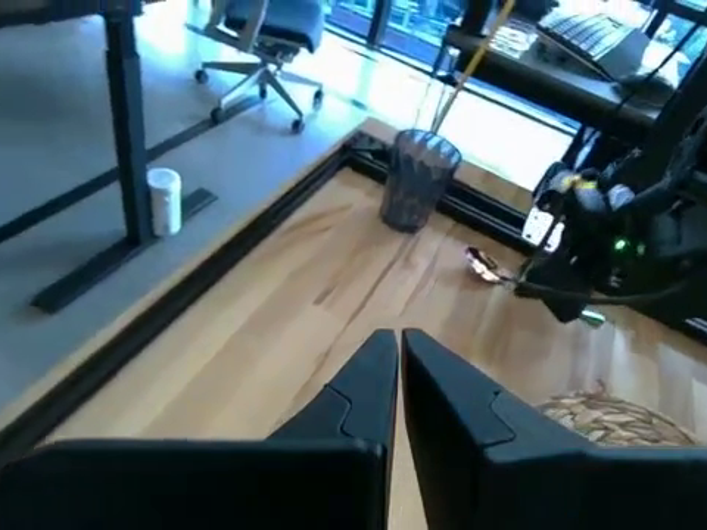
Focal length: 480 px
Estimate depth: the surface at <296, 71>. 2.99 m.
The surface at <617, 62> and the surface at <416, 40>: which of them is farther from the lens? The surface at <416, 40>.
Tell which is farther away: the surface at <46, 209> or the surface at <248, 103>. The surface at <248, 103>.
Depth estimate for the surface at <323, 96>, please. 2.81 m.
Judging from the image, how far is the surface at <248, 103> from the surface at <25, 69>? 1.06 m.
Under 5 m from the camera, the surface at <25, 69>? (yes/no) Yes.
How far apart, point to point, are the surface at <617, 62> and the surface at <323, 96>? 2.11 m.
